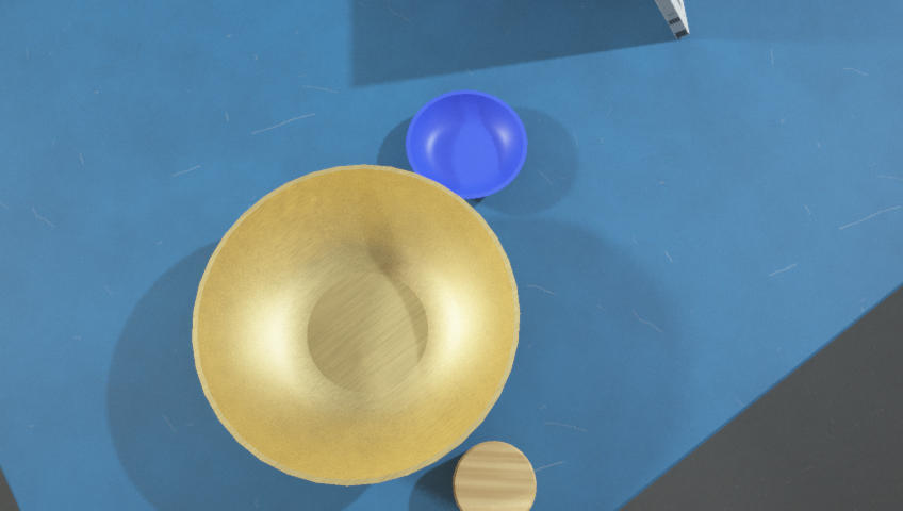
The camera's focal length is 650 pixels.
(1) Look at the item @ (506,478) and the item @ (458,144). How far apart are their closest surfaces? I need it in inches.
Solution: 6.2 in
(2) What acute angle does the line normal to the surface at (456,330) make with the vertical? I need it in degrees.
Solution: 35°
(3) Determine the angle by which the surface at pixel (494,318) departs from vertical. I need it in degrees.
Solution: 32°
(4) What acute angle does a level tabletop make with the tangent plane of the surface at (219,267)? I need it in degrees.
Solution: 68°
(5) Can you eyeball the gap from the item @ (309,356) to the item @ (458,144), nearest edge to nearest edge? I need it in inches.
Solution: 0.9 in
